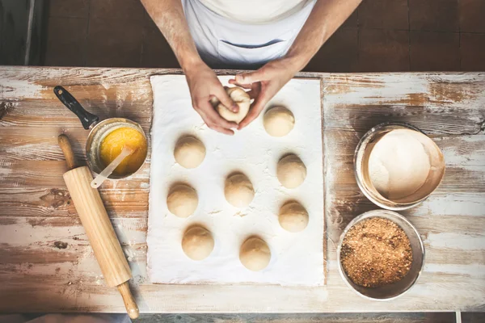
Determine the physical width of the wooden rolling pin. Measure in centimeters. Roughly is fine.
=> roughly 7 cm
Before I go further, how long is the wooden rolling pin? Measure in centimeters. Roughly is fine.
=> roughly 52 cm
Need depth of the dough ball at (238,100) from the camera. Measure in centimeters. Roughly is fine.
=> roughly 105 cm
Any idea how wide the dough ball at (238,100) is? Measure in centimeters. Roughly is fine.
=> roughly 9 cm
